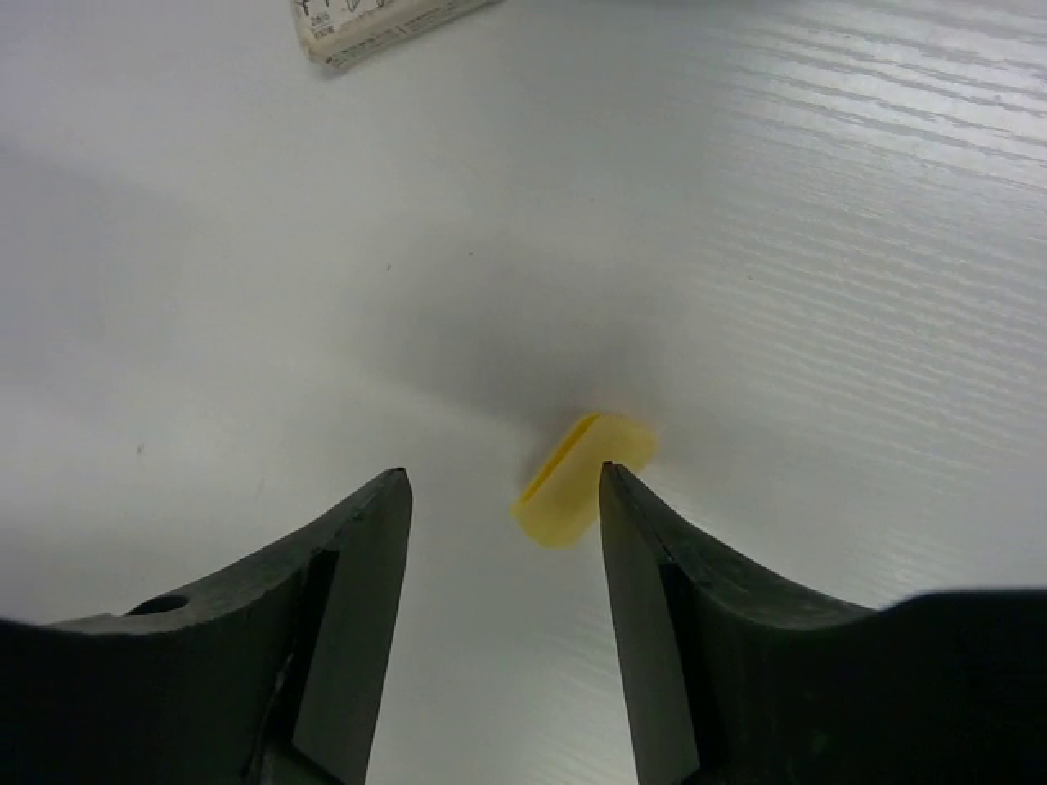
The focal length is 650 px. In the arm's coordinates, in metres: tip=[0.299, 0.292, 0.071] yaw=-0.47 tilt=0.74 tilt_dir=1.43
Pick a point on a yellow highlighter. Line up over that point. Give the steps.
Yellow highlighter: pixel (558, 506)
Spot straight below the gripper: (551, 436)
Gap right in the image ≈ 0.003 m
Gap up in the image ≈ -0.021 m
Image right, in the arm's axes = (cos(yaw), sin(yaw)) = (cos(-0.47), sin(-0.47)) = (0.892, -0.453)
Image up, in the arm's axes = (-sin(yaw), cos(yaw)) = (0.453, 0.892)
Move = gap right × image right + gap up × image up = 0.003 × (0.892, -0.453) + (-0.021) × (0.453, 0.892) = (-0.007, -0.020) m
Target = tip + move = (0.299, 0.292) + (-0.007, -0.020) = (0.292, 0.272) m
Length of the move = √((-0.007)² + (-0.020)²) = 0.021 m
Already lined up (within 0.02 m)? 0.021 ≥ 0.02, so no
